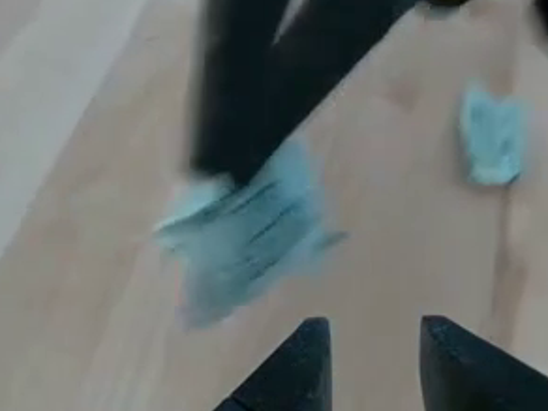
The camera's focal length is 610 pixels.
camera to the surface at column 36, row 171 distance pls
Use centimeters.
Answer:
25.2
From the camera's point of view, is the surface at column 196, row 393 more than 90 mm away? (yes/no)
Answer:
Yes
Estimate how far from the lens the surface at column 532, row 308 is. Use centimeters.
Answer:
23.9
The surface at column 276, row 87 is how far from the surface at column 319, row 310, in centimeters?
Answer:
15.2
